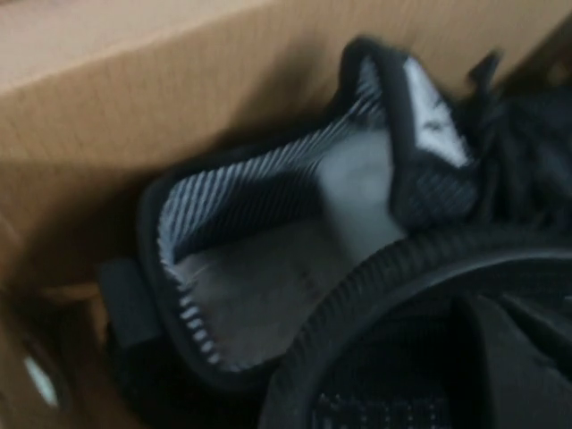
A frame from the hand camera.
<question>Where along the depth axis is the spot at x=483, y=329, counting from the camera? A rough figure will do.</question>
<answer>4 in</answer>
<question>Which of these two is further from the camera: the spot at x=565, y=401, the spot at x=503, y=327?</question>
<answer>the spot at x=503, y=327</answer>
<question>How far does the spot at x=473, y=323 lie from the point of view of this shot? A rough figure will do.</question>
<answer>4 in</answer>
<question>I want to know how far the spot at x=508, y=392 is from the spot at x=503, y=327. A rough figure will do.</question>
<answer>1 in</answer>
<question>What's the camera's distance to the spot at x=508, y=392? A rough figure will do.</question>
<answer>3 in</answer>
